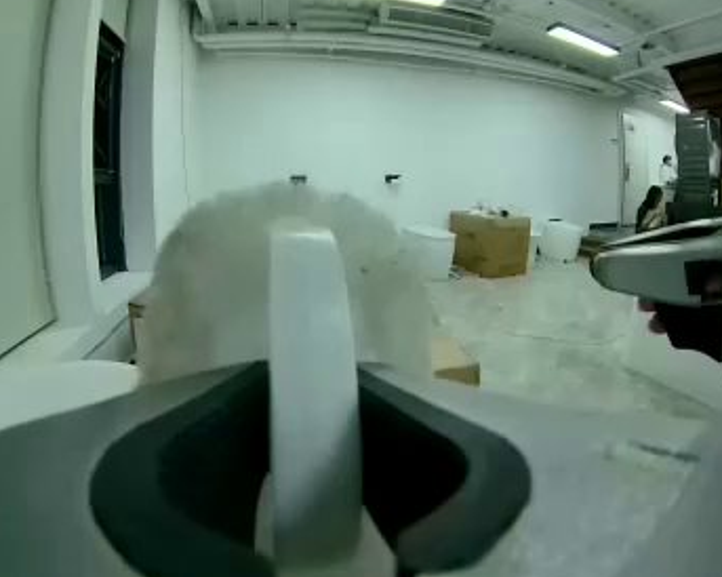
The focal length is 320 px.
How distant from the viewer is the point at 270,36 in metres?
2.402

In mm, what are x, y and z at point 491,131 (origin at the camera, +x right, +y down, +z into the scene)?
(1779, -1950, 3771)

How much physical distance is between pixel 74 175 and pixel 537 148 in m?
5.059

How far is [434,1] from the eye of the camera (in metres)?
1.954

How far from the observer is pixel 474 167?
3.832 metres

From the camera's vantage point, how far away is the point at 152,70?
1.411 meters

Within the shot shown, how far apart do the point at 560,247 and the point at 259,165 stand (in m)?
3.964

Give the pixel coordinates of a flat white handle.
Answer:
(312, 382)

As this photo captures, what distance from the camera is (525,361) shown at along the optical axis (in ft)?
6.049

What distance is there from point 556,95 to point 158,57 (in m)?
5.175

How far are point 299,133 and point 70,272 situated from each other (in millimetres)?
2792

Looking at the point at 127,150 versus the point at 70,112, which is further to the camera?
the point at 127,150

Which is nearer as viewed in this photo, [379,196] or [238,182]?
[238,182]

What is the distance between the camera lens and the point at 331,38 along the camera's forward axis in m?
2.553

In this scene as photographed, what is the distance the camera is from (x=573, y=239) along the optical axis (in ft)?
12.990

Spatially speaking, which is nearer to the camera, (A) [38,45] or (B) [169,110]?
(A) [38,45]

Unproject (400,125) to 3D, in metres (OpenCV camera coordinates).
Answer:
(0.524, -1.876, 3.426)

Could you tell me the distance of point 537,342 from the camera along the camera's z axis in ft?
6.759
